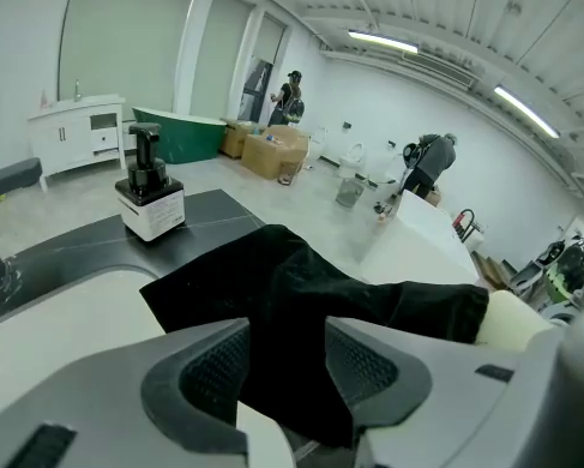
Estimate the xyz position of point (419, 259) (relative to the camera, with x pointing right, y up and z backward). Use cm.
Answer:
(90.7, -18.8, -114.9)

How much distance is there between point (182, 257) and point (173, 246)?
0.025 meters

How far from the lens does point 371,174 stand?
3.866m

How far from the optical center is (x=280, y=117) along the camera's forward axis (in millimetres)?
2826

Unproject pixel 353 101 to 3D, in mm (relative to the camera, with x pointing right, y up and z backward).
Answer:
(1400, 2979, -3432)

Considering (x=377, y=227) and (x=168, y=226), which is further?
(x=377, y=227)

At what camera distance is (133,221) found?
185mm

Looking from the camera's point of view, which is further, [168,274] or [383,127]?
[383,127]

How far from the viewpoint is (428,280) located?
44.76 inches

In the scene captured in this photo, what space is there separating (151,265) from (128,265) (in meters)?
0.032

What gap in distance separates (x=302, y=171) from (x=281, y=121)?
96.4cm

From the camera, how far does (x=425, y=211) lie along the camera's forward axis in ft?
5.286

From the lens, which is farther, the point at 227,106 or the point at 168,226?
the point at 227,106

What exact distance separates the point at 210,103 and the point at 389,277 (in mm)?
3434

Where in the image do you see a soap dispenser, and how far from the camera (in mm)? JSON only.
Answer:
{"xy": [151, 197], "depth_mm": 179}

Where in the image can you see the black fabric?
[295,279]

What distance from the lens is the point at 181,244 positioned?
22.8 centimetres

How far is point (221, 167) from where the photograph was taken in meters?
2.255

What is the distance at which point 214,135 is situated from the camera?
7.081 ft
